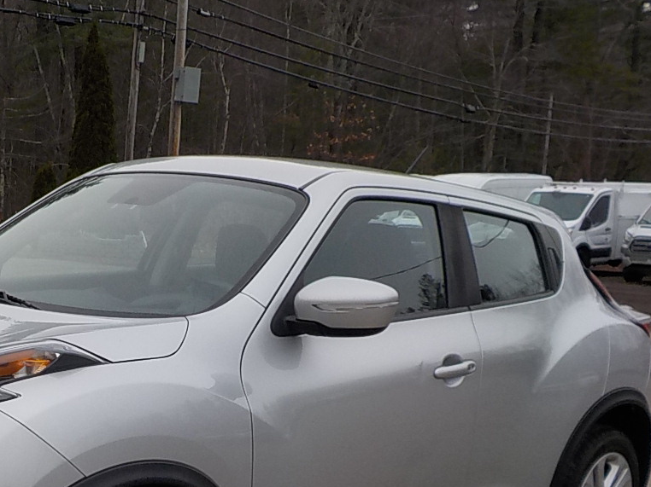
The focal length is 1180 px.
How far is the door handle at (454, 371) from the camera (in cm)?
372.8
